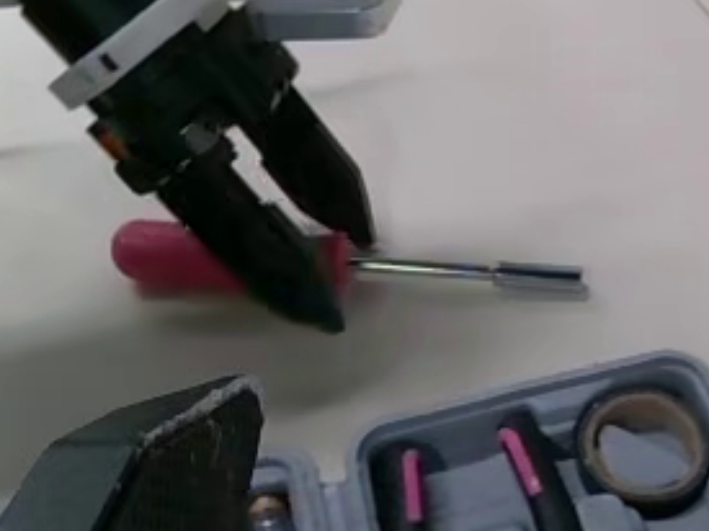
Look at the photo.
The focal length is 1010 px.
Give the 3D distance separating the spot at pixel column 166, row 259 and the spot at pixel column 210, row 145. I need it in inches. Answer in JSON.
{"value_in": 2.5}
Depth of the spot at pixel column 534, row 516 from the viewer, in inches? Answer in JSON.
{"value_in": 11.4}
Let me know the depth of the spot at pixel column 9, row 313. I need it in inches. Answer in JSON.
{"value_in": 15.5}
